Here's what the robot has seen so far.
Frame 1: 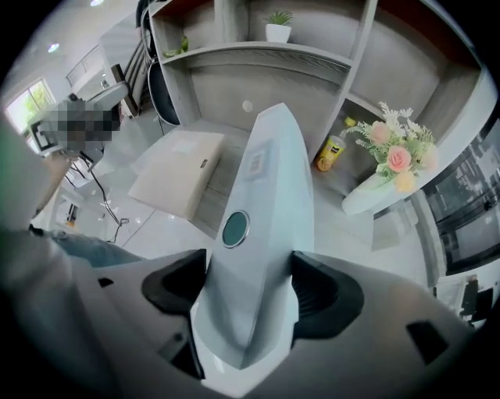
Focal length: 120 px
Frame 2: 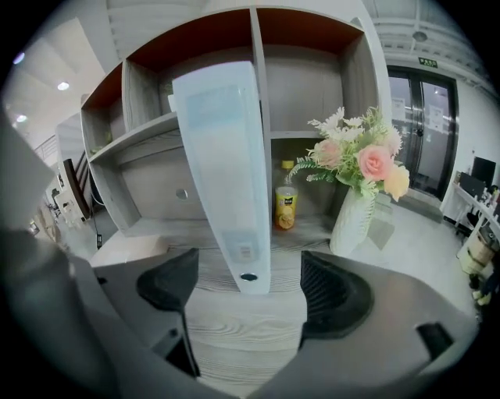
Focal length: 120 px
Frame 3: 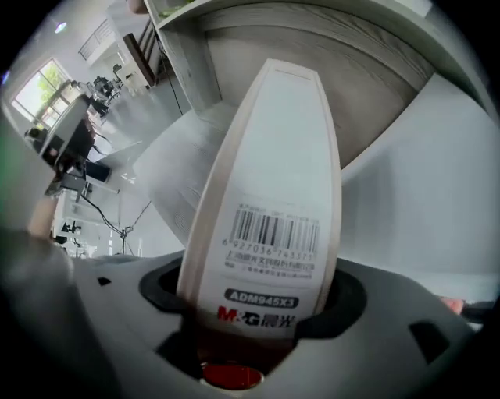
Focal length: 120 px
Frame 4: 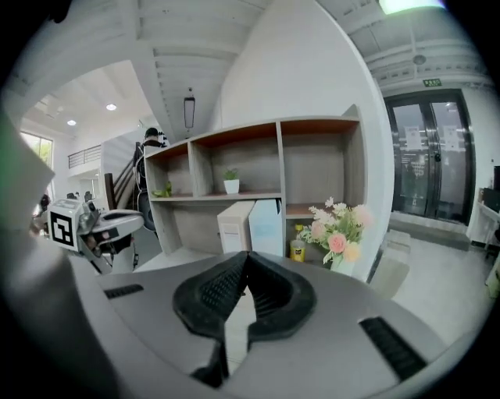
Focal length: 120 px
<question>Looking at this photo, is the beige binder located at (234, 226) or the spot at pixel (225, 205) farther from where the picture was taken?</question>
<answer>the spot at pixel (225, 205)</answer>
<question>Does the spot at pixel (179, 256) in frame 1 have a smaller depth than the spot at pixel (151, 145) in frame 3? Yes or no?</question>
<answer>yes</answer>
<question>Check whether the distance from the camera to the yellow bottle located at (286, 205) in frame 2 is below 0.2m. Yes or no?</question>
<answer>no</answer>
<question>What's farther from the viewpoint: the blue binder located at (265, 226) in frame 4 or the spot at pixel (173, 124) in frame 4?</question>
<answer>the spot at pixel (173, 124) in frame 4</answer>
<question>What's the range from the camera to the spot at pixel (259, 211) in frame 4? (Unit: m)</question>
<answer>about 0.257m</answer>
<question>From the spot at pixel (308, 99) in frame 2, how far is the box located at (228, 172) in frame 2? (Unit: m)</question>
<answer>about 0.339m</answer>
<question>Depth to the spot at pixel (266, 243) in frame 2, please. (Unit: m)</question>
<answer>about 0.126m</answer>
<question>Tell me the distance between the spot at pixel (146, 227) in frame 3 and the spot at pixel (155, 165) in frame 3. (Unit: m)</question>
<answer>about 1.166m</answer>
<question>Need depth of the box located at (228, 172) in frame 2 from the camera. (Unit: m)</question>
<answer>about 0.090m</answer>
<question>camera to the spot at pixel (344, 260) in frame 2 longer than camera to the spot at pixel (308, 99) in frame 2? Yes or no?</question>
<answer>no</answer>
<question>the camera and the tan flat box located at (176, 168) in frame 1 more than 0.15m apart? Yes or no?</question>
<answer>yes</answer>
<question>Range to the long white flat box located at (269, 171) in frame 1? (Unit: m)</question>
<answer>about 0.090m</answer>
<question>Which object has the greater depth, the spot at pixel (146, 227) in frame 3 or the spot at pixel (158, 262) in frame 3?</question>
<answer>the spot at pixel (146, 227) in frame 3</answer>
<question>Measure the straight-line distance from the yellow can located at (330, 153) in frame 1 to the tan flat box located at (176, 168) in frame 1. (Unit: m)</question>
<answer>about 0.486m</answer>
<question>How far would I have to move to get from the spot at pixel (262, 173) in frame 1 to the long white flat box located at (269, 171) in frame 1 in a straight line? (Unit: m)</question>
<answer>about 0.005m</answer>
